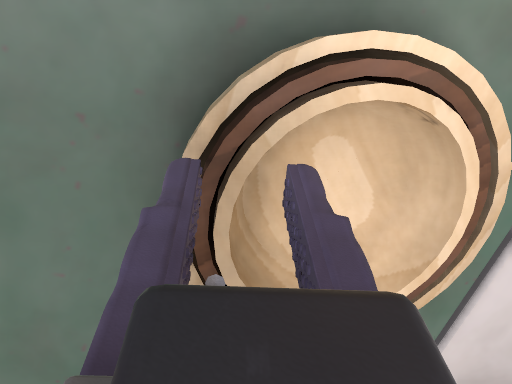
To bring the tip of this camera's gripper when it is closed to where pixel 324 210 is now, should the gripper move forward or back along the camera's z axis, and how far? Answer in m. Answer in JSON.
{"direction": "back", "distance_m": 0.034}

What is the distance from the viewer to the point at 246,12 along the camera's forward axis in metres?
0.228

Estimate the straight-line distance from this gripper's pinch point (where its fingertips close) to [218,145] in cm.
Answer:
3.0

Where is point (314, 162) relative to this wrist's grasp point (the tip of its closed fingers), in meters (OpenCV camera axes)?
(0.036, -0.012, 0.075)

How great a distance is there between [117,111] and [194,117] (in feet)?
0.132

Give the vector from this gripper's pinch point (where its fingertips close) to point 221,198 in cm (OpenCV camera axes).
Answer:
(-1.0, 0.6, 2.5)

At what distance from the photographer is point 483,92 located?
0.206 m

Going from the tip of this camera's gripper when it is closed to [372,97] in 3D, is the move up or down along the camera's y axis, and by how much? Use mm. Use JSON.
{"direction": "up", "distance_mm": 35}

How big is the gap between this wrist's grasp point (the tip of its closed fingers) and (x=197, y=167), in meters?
0.020

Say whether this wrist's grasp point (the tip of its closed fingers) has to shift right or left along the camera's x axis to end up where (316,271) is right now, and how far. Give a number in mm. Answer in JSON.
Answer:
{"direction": "right", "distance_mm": 19}

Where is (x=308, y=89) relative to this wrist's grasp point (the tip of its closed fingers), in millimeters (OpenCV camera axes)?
(26, -38, 16)

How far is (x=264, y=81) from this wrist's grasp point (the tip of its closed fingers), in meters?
0.045

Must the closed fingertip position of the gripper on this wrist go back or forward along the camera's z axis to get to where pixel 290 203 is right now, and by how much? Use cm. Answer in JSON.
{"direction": "back", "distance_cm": 2.0}

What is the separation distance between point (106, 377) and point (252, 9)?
198mm

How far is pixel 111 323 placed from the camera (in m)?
0.087

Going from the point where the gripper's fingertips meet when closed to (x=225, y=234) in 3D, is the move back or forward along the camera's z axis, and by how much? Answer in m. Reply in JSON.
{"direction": "forward", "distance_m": 0.034}

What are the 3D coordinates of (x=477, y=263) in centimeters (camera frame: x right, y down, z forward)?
(16.7, 5.4, 34.3)

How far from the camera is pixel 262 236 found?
24.9 centimetres

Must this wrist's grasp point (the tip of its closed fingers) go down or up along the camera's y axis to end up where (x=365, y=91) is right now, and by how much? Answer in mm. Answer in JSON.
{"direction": "up", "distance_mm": 37}

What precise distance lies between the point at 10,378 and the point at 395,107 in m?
0.303
